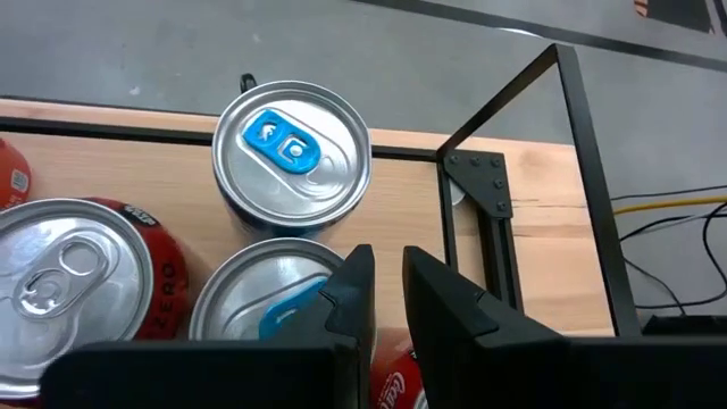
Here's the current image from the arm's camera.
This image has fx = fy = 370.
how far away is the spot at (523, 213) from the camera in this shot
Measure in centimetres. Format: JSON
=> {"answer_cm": 33.9}
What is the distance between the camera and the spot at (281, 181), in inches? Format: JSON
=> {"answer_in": 4.5}
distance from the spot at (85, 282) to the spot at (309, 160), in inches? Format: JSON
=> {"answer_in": 2.9}
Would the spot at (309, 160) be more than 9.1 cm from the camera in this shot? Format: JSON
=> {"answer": true}
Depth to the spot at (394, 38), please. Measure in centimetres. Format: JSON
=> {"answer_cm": 140.5}
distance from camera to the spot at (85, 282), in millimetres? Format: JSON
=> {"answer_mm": 103}
